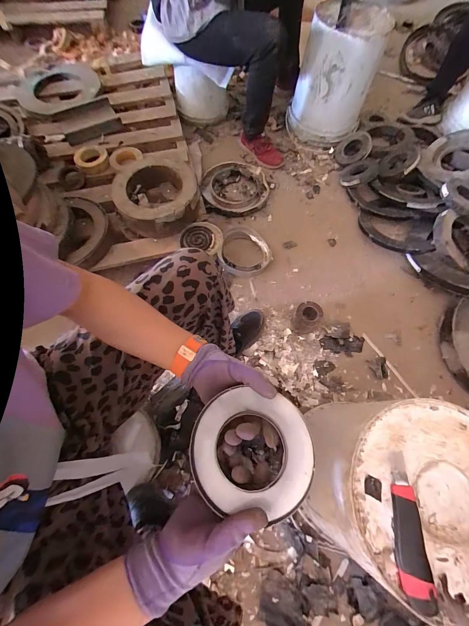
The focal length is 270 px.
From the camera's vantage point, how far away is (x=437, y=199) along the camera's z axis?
100.0cm

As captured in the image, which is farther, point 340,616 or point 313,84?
point 313,84

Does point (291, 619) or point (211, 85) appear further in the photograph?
point (211, 85)

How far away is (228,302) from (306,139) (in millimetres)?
985

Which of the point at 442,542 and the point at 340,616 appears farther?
the point at 340,616

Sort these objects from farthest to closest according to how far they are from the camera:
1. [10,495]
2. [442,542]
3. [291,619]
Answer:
[291,619], [442,542], [10,495]

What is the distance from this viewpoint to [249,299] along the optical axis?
0.956m

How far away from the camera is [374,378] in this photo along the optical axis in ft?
2.789

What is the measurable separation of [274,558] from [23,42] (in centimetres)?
226.6

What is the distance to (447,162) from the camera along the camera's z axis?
108.5 centimetres

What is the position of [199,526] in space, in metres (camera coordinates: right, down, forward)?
(-0.039, 0.234, 0.294)

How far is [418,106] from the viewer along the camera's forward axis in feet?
4.088

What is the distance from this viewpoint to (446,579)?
362 mm

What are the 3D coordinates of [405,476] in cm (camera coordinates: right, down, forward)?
(25.2, 24.1, 39.7)

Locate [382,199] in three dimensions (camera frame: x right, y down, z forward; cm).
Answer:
(58.7, -45.0, 107.1)

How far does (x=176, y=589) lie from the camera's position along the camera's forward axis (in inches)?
10.74

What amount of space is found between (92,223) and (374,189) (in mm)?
1068

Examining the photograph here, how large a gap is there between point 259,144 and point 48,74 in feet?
2.894

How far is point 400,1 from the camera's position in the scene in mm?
1455

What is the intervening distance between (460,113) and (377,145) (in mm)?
379

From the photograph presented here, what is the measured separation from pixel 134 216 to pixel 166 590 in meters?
0.829

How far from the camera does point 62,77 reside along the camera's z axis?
106.9cm

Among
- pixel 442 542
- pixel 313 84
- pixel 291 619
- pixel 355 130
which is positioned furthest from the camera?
pixel 355 130
